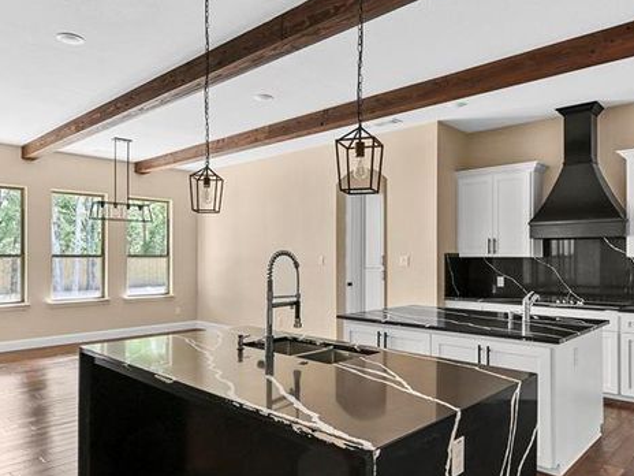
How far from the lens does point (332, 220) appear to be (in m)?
6.96

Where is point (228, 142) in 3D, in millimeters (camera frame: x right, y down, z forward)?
(-1117, -1186, 6619)

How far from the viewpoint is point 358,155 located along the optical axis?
7.46 ft

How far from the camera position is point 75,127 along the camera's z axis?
5.66 m

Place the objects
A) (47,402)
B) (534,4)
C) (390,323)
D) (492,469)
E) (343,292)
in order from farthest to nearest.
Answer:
(343,292) > (47,402) > (390,323) > (534,4) > (492,469)

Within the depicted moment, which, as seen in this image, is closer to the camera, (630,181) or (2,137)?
(630,181)

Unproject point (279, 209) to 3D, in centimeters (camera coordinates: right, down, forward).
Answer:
(-56, -40, 771)

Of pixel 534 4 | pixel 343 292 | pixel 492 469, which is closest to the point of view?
pixel 492 469

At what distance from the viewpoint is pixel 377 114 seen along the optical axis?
4980 millimetres

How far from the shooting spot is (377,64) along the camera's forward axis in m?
4.17

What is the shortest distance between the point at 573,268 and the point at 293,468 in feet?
14.9

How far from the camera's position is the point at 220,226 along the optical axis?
873 cm

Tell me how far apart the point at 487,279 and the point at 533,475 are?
4241mm

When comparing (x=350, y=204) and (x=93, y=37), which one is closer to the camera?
(x=93, y=37)

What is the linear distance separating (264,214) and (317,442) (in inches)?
260

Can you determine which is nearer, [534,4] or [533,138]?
[534,4]

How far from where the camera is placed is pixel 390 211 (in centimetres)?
621

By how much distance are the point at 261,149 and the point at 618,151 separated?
14.2 feet

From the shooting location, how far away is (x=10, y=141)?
676 centimetres

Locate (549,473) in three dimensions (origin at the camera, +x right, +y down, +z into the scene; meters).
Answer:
(1.41, 1.43, 3.13)

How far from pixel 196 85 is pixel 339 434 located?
3.32 metres

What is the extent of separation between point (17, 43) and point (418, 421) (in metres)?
3.73

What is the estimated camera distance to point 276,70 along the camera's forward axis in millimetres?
4265
